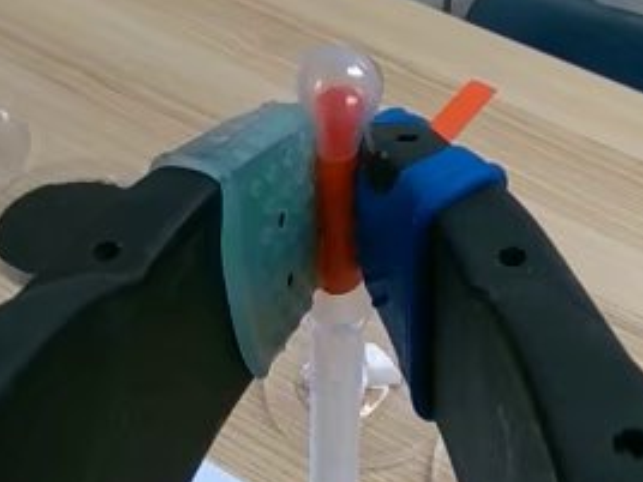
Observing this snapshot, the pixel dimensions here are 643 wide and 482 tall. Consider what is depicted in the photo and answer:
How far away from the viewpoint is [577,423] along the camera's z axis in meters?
0.07

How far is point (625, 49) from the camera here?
118.0 cm

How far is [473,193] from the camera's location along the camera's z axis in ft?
0.33

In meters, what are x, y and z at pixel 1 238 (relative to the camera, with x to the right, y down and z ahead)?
(-0.164, -0.003, 0.509)

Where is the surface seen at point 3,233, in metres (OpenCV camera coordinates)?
(-0.163, -0.005, 0.510)

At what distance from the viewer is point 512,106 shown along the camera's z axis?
2.015ft

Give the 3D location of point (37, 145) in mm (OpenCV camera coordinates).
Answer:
(-163, -57, 561)

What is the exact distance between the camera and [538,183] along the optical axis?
0.56 meters

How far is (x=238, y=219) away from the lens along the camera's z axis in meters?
0.10

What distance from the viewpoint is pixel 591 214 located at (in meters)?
0.55

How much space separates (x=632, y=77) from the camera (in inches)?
44.90

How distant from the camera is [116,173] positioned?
1.802 feet
